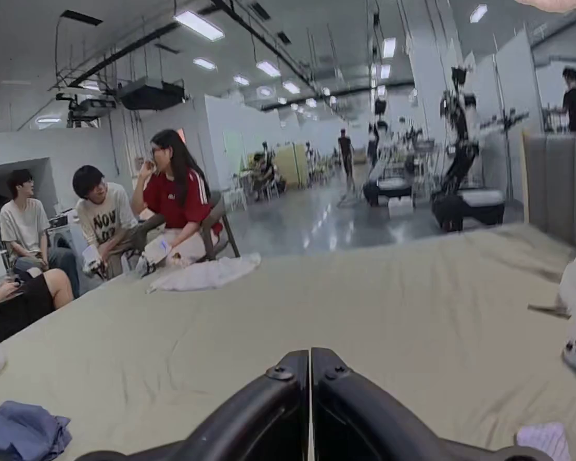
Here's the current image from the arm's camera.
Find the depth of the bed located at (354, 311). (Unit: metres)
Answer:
0.69 m
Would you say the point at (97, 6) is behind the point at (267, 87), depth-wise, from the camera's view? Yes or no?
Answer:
no
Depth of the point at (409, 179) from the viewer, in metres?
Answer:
4.22 m
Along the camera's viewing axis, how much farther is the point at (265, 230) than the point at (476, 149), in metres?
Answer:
2.08 m
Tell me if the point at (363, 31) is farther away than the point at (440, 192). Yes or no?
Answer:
yes
